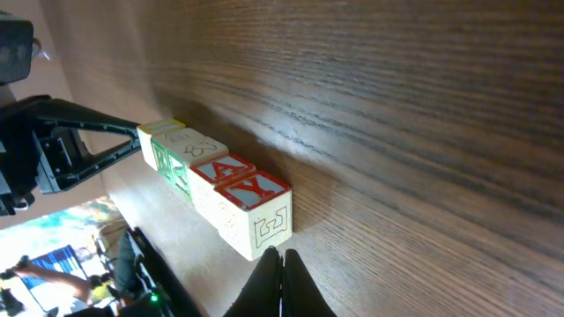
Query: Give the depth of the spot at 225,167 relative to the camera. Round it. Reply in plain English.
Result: Measured from the camera, the spot at 225,167 is 7 in away.
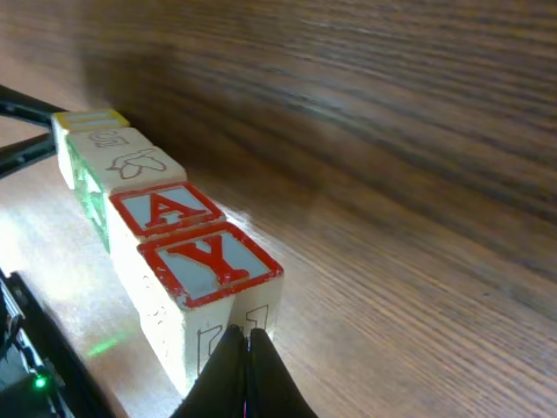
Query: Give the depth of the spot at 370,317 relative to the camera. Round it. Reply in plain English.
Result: Measured from the camera, the spot at 370,317 is 5 in away.
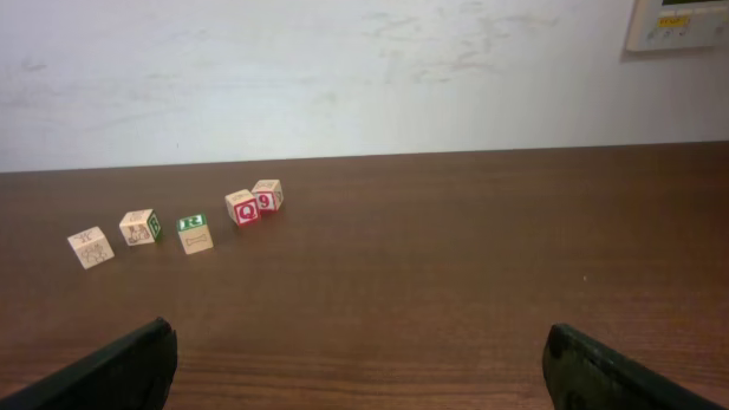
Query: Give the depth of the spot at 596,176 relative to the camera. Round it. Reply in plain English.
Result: Measured from the camera, the spot at 596,176 is 20 in away.
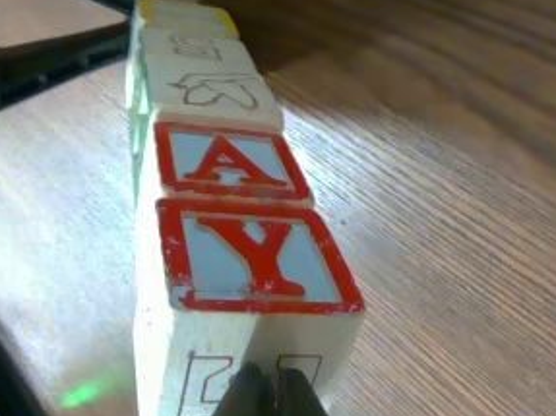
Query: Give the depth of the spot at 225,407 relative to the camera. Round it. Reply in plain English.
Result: Measured from the camera, the spot at 225,407 is 3 in away.
